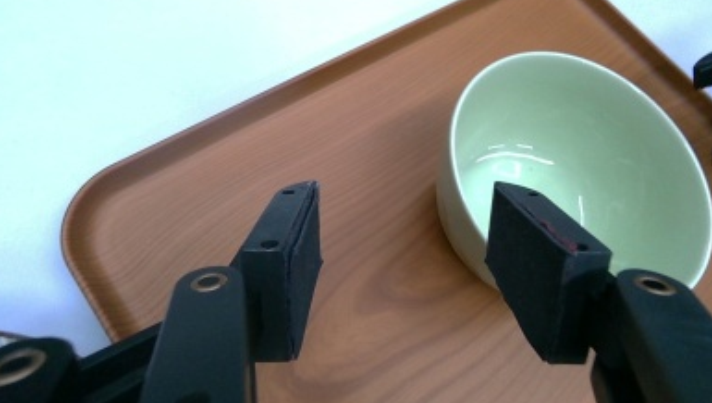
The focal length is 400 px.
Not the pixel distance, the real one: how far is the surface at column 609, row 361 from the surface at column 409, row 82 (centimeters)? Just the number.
20.4
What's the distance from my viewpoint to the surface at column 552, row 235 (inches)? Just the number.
3.0
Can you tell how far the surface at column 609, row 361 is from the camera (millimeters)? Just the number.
69
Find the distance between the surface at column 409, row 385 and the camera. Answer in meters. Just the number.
0.181
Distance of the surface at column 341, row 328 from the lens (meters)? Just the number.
0.185
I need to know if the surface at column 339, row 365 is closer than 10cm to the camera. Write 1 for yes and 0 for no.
0
